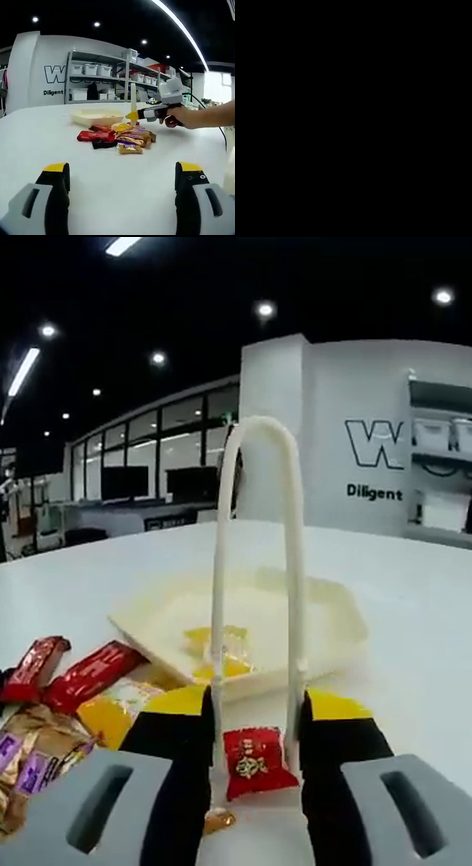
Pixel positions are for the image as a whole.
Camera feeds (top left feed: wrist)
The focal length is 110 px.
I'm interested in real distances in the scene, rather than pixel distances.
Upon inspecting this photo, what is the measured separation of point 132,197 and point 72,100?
7.325ft

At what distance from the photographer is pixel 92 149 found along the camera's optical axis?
7.62 inches

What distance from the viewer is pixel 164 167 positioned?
13.9 centimetres

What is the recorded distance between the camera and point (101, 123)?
31.7cm

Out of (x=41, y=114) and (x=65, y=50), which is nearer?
(x=41, y=114)

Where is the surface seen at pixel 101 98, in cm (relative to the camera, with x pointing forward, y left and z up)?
(267.5, 42.0, 49.5)

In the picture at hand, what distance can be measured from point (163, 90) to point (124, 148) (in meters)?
0.201

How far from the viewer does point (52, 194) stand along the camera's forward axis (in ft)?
0.163

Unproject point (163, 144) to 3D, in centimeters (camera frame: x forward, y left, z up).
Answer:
(22.2, -10.8, -6.2)

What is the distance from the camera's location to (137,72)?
10.805 feet

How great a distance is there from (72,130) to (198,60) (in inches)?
212.78

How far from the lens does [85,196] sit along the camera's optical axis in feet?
0.286

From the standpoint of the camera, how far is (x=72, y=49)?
175.7 cm

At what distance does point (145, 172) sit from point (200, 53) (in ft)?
13.236

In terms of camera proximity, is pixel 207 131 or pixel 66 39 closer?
pixel 207 131

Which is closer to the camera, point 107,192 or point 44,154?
point 107,192

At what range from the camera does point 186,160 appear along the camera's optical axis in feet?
0.495

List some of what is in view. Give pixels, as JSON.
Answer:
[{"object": "white table", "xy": [21, 142]}, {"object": "container", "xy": [97, 117]}]
